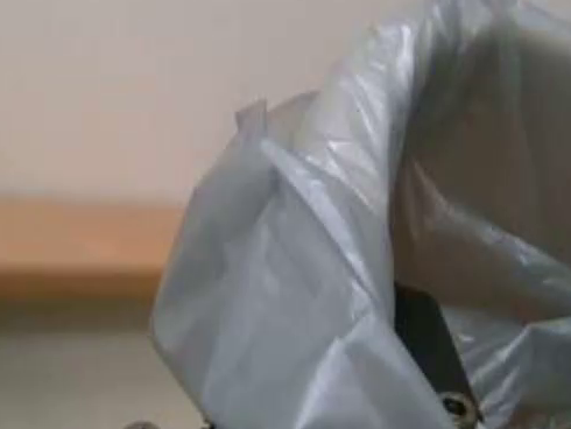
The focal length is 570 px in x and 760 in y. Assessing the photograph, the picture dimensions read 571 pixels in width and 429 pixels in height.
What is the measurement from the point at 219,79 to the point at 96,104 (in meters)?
0.14

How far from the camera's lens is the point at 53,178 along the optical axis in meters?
0.62

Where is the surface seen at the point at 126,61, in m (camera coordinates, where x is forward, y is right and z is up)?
(0.638, -0.176, 0.126)

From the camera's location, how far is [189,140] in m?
0.67

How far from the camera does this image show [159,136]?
25.80 inches

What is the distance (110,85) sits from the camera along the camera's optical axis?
0.63 meters

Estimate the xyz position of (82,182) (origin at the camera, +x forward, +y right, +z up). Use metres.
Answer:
(0.629, -0.225, 0.026)

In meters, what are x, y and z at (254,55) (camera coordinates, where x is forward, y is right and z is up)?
(0.686, -0.037, 0.139)

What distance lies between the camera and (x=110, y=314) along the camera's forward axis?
1.084 ft

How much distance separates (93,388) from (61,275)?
6.3 centimetres

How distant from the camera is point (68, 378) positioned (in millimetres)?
327

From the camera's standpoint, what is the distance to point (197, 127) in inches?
26.35

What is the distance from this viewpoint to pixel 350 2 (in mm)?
720

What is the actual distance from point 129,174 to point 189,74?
10.9 centimetres

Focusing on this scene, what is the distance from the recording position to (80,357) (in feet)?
1.08
